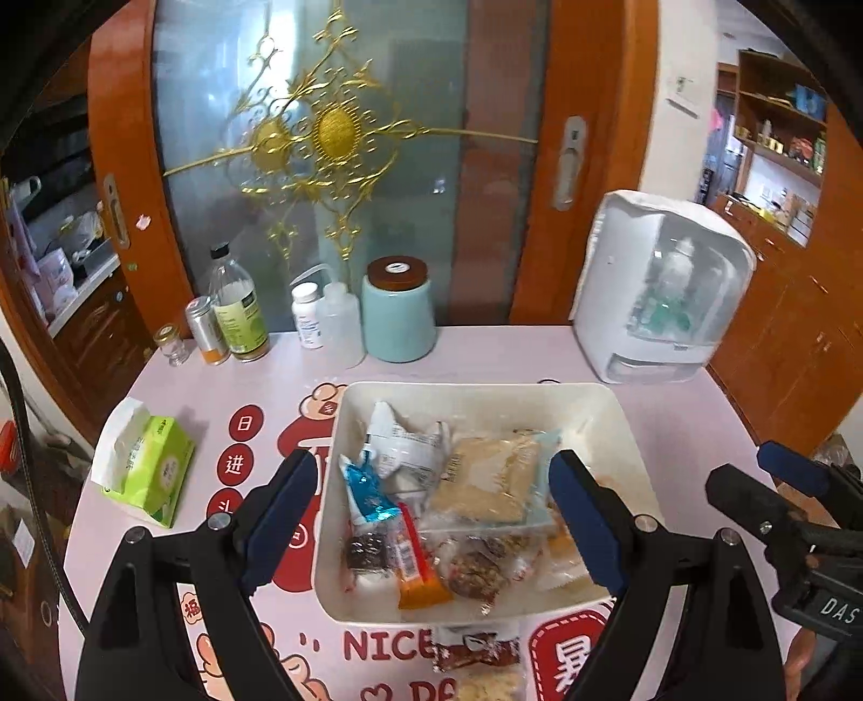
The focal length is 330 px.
Q: Between the orange bar at [418, 567] and the teal jar at [397, 312], what's the distance (cm)? No need to be exact. Number only.
A: 31
Q: Between the white crumpled packet at [399, 437] and the large beige packet at [491, 480], what's the distance (cm)? No need to be exact. Number only.
A: 10
Q: Between the white tray at [486, 393] and the blue wrapper at [367, 491], what's the distance (cm)? No need to be exact. Number only.
A: 17
Q: How far is the white cabinet from where the picture was taken (cm)? No need to be exact. Number only.
A: 38
Q: need width of the teal jar
Measure in cm. No need to be exact. Number only.
A: 10
Q: How far is the white crumpled packet at [399, 437] from me, looking through this camera (cm)? No need to be exact. Number only.
A: 33
Q: Can you tell how far the orange bar is from the camera (cm)? No need to be exact. Number only.
A: 26
